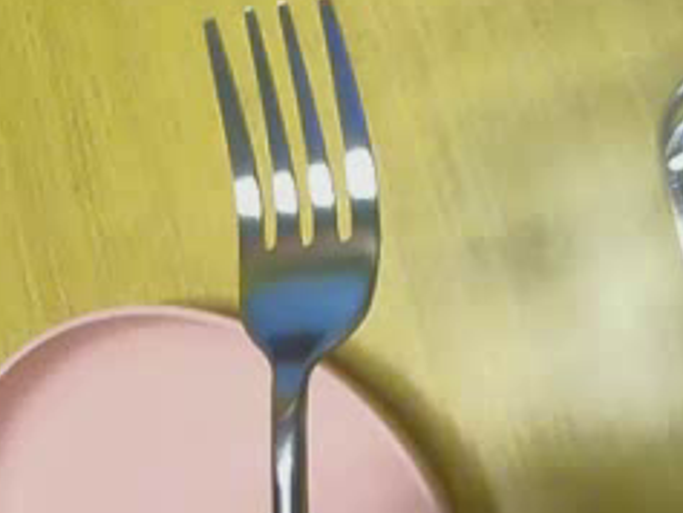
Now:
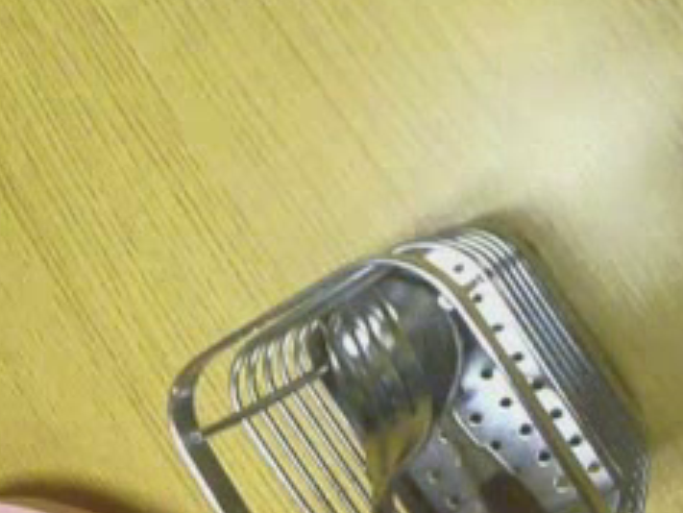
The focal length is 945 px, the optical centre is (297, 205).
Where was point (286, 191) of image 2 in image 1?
[657, 24]
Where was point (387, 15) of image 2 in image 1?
out of view
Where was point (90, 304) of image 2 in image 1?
[378, 103]
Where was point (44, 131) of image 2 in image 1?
out of view
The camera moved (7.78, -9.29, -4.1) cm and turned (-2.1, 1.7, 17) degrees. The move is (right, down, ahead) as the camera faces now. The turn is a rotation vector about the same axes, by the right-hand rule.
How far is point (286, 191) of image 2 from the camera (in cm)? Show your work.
Match in image 1: (657, 24)
Lens distortion: too large to triangulate
Estimated depth ≈ 30.0 cm
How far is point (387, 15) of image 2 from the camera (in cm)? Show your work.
Match in image 1: out of view, so can't triangulate
Estimated depth ≈ 28.5 cm
